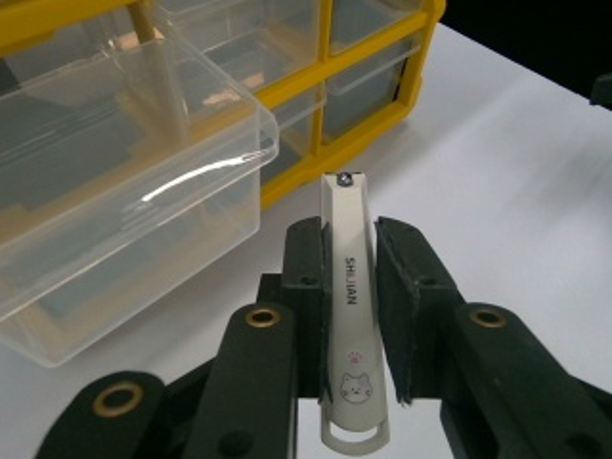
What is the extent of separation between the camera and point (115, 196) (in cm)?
12.2

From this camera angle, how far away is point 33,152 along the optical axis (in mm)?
183

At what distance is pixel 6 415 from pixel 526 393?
0.319 metres

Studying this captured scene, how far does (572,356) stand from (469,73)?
1.130 feet

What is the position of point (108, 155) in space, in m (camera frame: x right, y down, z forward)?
(-0.101, -0.038, 0.211)

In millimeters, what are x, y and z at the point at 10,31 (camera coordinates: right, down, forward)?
(-109, -73, 151)

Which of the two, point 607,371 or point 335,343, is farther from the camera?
point 607,371

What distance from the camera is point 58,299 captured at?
155 millimetres

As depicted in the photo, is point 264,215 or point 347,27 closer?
point 347,27

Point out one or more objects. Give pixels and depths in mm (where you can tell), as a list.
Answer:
- open drawer [90, 192]
- nail clipper [350, 287]: 90 mm

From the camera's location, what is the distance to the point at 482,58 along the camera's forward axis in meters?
0.522

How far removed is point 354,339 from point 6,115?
0.549ft

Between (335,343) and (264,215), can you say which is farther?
(264,215)

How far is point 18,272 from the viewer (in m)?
0.113

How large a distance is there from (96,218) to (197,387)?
7.6 cm

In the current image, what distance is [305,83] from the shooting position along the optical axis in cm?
29.3

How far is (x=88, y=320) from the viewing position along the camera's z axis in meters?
0.170

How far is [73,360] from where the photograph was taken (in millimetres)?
284
